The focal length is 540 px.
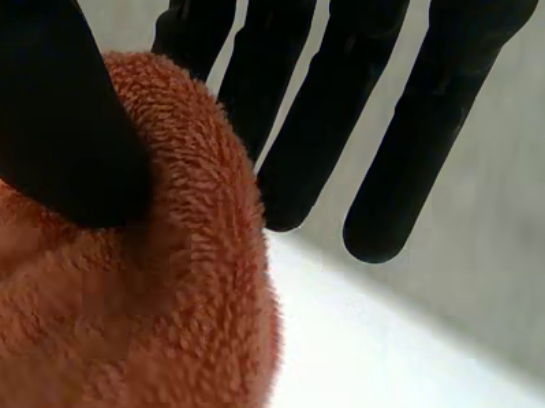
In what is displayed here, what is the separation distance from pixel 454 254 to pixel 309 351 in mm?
306

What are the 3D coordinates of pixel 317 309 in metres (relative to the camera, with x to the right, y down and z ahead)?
(0.045, 0.107, 0.548)

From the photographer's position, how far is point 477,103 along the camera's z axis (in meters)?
0.658

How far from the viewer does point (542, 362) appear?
26.26 inches

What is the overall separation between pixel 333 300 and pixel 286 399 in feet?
0.746

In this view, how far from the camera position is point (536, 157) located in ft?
2.119

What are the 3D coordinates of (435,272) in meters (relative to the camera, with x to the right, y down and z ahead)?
(0.201, 0.087, 0.695)

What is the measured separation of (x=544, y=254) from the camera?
65.4cm

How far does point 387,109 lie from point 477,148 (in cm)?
11.3

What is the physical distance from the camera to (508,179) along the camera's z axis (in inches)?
25.89

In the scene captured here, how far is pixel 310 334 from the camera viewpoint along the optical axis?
1.585 feet

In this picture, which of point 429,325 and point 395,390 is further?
point 429,325

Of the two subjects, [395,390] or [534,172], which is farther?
[534,172]

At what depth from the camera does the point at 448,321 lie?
0.696 meters

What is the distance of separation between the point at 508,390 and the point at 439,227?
0.202 metres

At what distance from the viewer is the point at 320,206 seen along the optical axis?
0.732 m

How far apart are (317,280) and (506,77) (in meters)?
0.310

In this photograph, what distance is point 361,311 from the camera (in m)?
0.602

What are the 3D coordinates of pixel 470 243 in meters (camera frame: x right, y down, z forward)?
(0.237, 0.049, 0.678)

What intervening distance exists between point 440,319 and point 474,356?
0.066 meters
